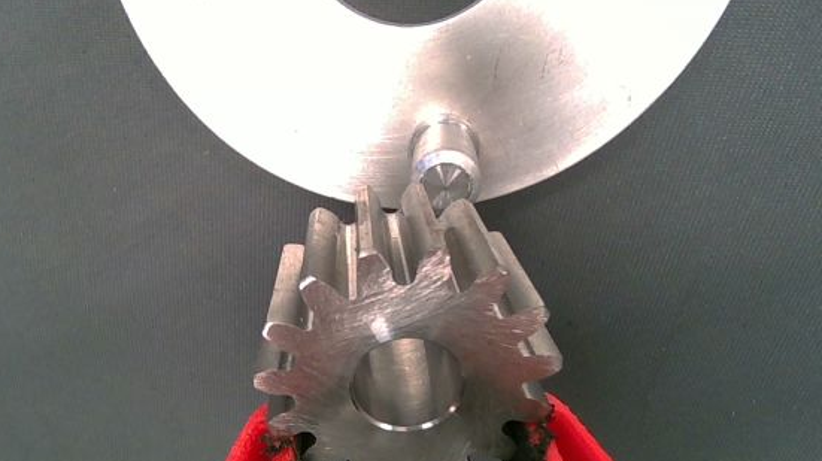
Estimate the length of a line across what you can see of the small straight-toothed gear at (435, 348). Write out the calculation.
Physical span ≈ 3.7 cm
Endpoints: (270, 307), (547, 377)
Span in the image = √((547 - 270)² + (377 - 307)²) = 286 px
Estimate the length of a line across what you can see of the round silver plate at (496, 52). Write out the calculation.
Physical span ≈ 12.0 cm
Endpoints: (148, 52), (695, 52)
Span in the image = 695 - 148 = 547 px
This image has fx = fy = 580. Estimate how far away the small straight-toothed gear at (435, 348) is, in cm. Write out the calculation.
Depth = focal length × physical span / span in the image = 580 × 3.7 / 286 = 7.5 cm
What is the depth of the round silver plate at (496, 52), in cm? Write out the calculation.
Depth = focal length × physical span / span in the image = 580 × 12.0 / 547 = 12.7 cm
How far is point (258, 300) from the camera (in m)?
0.170
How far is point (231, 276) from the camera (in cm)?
16.7
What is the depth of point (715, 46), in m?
0.124
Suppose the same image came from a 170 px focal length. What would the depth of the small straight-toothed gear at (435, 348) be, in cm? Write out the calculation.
Depth = focal length × physical span / span in the image = 170 × 3.7 / 286 = 2.2 cm
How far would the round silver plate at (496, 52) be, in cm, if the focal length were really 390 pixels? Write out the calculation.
Depth = focal length × physical span / span in the image = 390 × 12.0 / 547 = 8.6 cm
